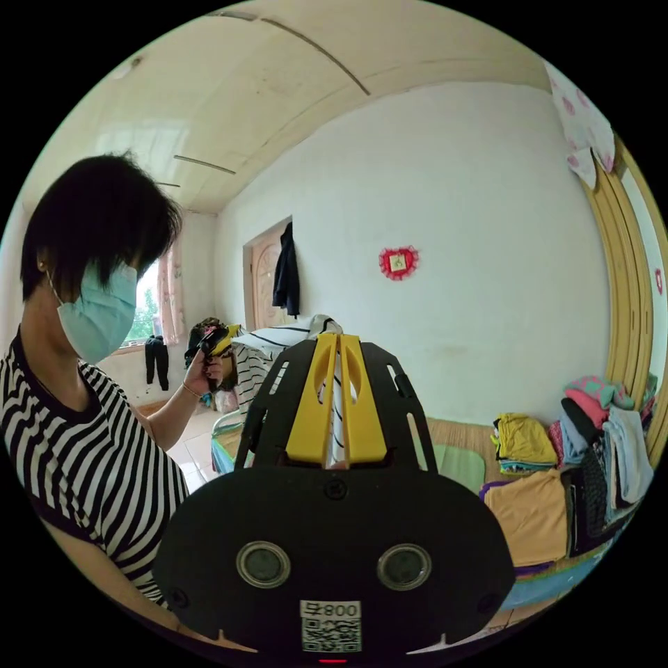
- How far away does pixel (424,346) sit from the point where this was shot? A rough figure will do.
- ~4 ft
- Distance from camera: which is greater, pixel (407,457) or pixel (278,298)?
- pixel (278,298)
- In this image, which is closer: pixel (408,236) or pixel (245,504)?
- pixel (245,504)
